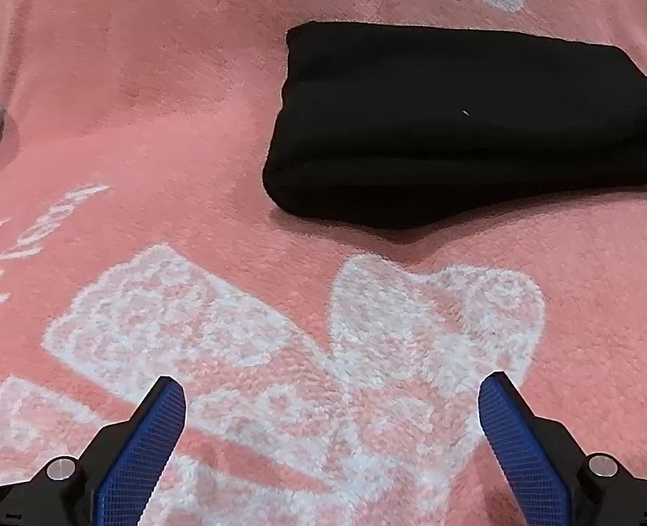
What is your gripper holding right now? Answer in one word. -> Nothing
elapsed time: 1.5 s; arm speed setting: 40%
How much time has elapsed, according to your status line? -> The elapsed time is 1.5 s.
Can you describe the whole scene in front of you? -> A folded black cloth item lies on a soft pink blanket with a white pattern. My two open gripper fingers, with blue pads, are visible at the lower left and lower right.
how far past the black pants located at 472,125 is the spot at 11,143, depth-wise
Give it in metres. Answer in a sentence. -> The depth gap between the black pants located at 472,125 and the farther spot at 11,143 is 0.178 meters.
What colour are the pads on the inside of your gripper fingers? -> The pads on my gripper fingers are blue.
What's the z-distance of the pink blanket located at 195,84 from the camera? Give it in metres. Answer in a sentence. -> From the viewpoint of this photo, the pink blanket located at 195,84 is 0.370 meters away.
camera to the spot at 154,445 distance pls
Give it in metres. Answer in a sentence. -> The depth at the spot at 154,445 is 0.092 meters.
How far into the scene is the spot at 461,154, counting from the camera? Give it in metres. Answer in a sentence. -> Seen from the camera, the spot at 461,154 lies at a depth of 0.197 meters.
